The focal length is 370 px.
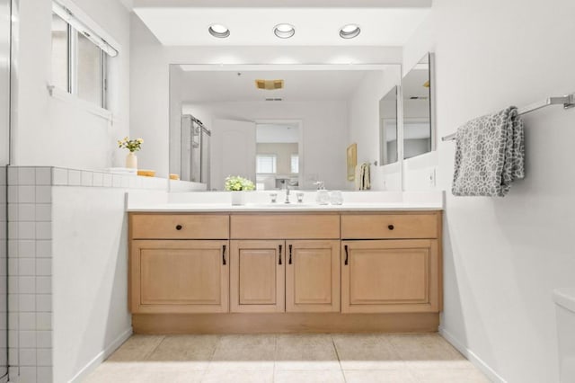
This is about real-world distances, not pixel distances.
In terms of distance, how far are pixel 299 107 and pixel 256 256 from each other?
1.21 meters

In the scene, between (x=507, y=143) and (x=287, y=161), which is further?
(x=287, y=161)

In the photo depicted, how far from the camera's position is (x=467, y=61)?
6.27 ft

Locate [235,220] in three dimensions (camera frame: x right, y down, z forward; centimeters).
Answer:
(-31, 18, 226)

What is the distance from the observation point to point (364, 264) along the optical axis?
2248mm

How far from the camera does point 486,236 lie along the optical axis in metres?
1.75

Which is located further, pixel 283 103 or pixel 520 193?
pixel 283 103

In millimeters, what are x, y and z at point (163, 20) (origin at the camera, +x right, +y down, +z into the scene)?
(-824, -1134, 2465)

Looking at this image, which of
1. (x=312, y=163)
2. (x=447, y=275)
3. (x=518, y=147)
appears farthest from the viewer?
(x=312, y=163)

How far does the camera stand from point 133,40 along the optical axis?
9.16 feet

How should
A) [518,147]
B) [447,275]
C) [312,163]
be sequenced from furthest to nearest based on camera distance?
[312,163] > [447,275] > [518,147]

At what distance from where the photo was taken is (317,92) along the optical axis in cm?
283

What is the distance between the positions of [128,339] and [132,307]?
191 mm

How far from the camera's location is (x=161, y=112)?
281 centimetres

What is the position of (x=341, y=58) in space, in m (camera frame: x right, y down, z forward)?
(0.42, -1.02, 2.85)

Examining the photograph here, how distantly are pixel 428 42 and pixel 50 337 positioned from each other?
103 inches

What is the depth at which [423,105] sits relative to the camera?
97.3 inches

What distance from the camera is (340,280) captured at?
2.24 m

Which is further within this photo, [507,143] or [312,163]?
[312,163]

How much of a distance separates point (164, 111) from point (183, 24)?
25.3 inches

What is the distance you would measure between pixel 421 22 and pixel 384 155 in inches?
37.1

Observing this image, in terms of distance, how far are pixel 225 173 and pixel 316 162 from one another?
700 millimetres

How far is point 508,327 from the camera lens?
1.60 metres
